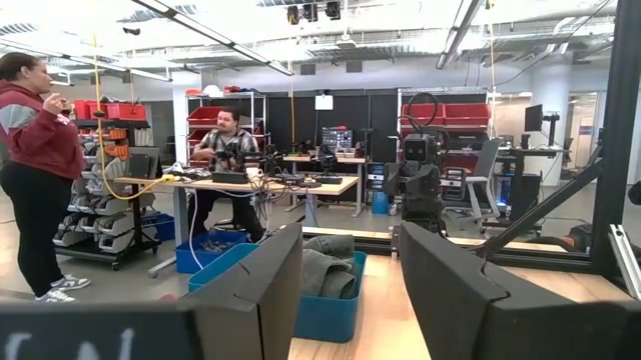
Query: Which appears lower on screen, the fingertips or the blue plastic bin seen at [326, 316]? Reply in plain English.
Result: In the photo, the blue plastic bin seen at [326, 316] appears lower than the fingertips.
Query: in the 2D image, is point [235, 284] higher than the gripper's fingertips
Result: No.
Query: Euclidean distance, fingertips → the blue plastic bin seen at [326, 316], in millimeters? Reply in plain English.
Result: Right now, the blue plastic bin seen at [326, 316] is 353 millimeters from the gripper tips.
